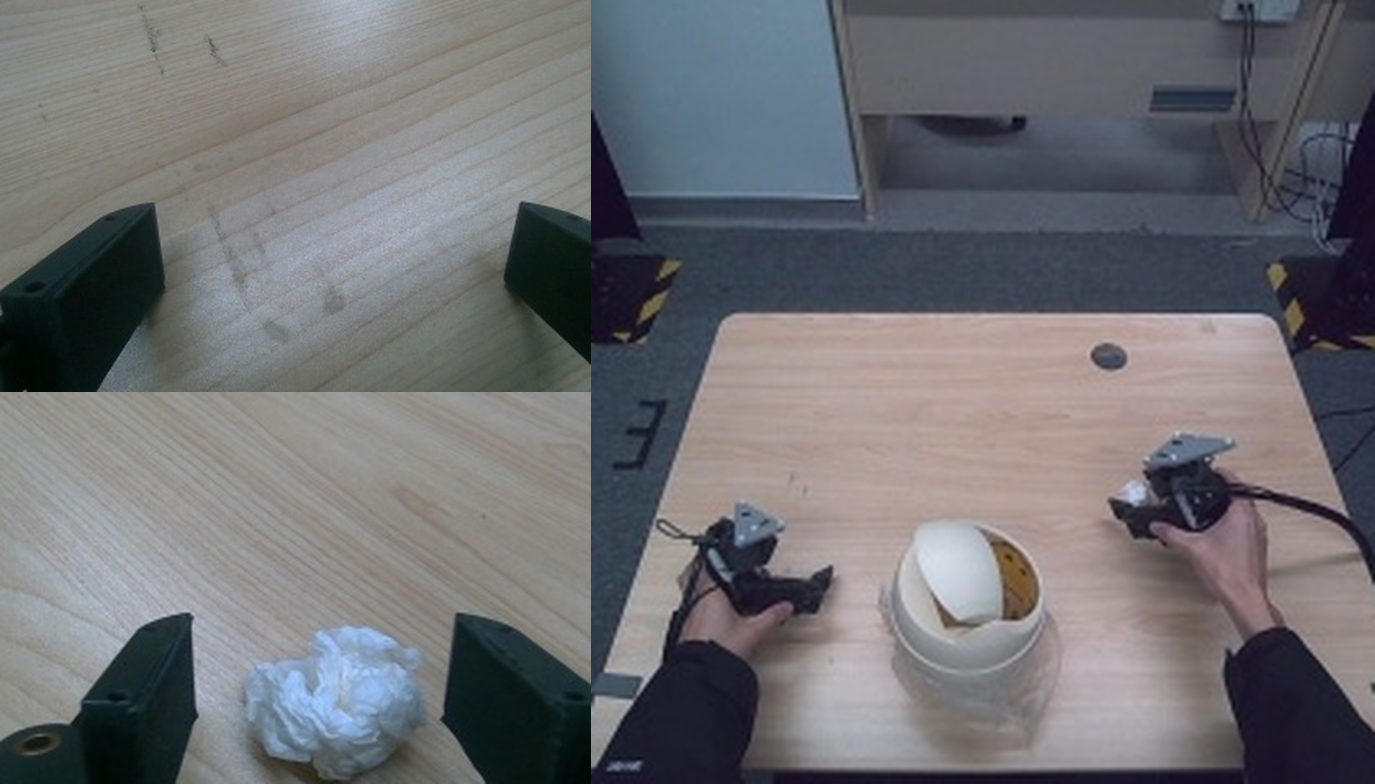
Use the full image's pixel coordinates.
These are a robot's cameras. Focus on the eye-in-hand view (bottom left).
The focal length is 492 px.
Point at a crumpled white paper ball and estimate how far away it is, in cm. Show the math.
Position in the image: (337, 704)
Endpoints: (309, 644), (376, 765)
Size in pixels = √((376 - 309)² + (765 - 644)²) = 138 px
Real size ≈ 2.9 cm
Distance = focal length · real size / size in pixels = 492 · 2.9 / 138 = 10.3 cm
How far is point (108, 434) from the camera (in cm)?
16.7
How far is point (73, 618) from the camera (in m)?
0.13
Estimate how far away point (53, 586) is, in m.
0.14
